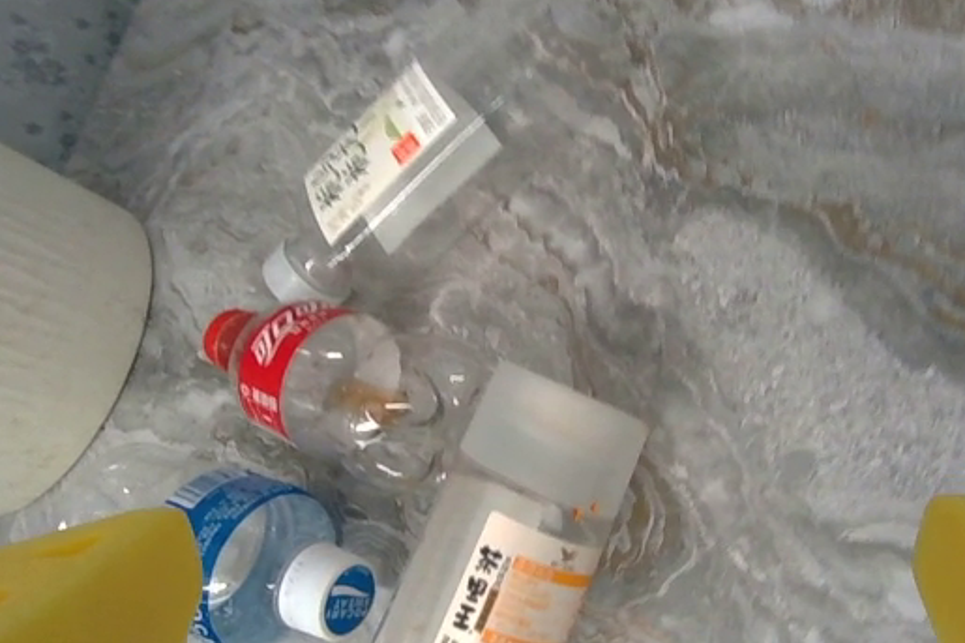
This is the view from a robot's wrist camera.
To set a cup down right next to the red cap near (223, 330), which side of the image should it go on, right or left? left
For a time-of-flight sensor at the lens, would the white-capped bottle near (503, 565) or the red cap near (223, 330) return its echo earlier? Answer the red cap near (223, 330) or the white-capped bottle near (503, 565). the white-capped bottle
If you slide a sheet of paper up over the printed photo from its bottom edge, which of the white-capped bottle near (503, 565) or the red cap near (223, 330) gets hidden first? the white-capped bottle
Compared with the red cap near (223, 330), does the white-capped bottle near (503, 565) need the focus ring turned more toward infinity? no
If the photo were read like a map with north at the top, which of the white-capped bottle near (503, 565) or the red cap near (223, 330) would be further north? the red cap
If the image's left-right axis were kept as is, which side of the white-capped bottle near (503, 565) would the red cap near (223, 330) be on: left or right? left
